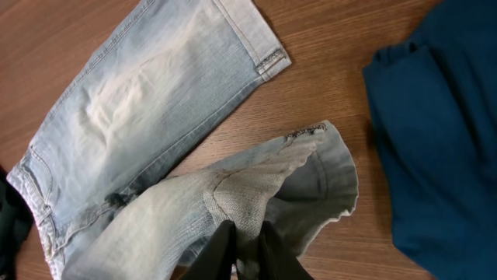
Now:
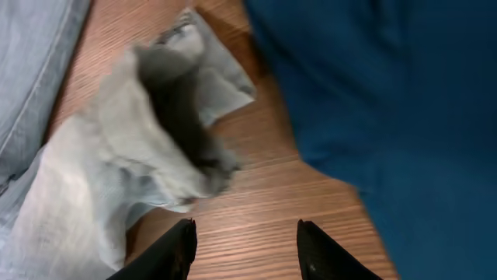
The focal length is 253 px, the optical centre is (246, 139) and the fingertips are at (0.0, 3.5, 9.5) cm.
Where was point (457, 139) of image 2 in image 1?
out of view
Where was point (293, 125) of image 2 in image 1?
[393, 216]
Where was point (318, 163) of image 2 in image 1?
[410, 253]
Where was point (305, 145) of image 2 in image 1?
[401, 234]
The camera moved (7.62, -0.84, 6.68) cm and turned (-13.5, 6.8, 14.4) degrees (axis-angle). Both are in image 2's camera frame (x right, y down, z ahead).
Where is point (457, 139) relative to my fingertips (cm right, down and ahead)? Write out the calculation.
Match in image 1: out of view, so can't triangulate
Estimated depth ≈ 16.2 cm
Right of the camera ≈ 13.7 cm
Down from the camera ≈ 0.0 cm
From the fingertips = (right, down, depth) - fingertips = (13.7, 0.0, 16.2) - (0.0, 3.5, 9.5) = (13.7, -3.5, 6.7) cm
Between the fingers? no
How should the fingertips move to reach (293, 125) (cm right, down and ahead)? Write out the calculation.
Match in image 1: (393, 216)
Lens distortion: small
Corrected for the turn = (393, 216) rotated by (13.5, -6.8, -14.4) degrees = (358, 120)
Shift in x = 358 - 293 = 65 px
Pixels from centre = 358 - 246 = 112 px
Depth = (focal length * move right - pixels from centre * move ahead) / shift = (253 * 7.62 - 112 * 6.68) / 65 = (1927.86 - 748.16) / 65 = 1179.7 / 65 = 18.1 cm
Right of the camera = (x - centre x) * depth / focal length = (293 - 246) * 18.1 / 253 = 3.4 cm
Down from the camera = (y - centre y) * depth / focal length = (125 - 139) * 18.1 / 253 = -1.0 cm
From the fingertips = (right, down, depth) - fingertips = (3.4, -1.0, 18.1) - (0.0, 3.5, 9.5) = (3.4, -4.5, 8.6) cm
Between the fingers? no
